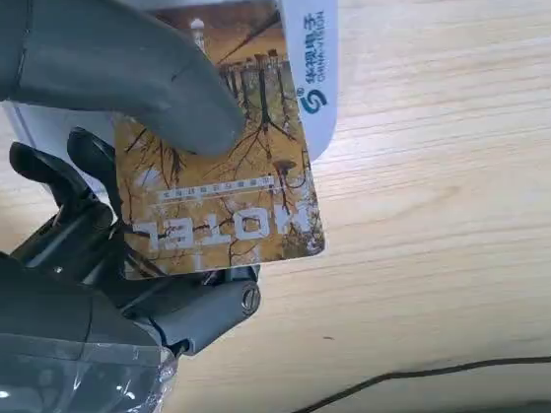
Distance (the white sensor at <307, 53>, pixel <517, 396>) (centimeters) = 39.9
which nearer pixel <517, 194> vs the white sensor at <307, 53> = white sensor at <307, 53>
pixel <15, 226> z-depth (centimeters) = 21.3
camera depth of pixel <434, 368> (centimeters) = 36.9
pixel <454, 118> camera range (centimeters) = 22.6
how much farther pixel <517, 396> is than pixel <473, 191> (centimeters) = 15.9
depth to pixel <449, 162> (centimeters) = 24.2
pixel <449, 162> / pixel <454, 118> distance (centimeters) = 2.6
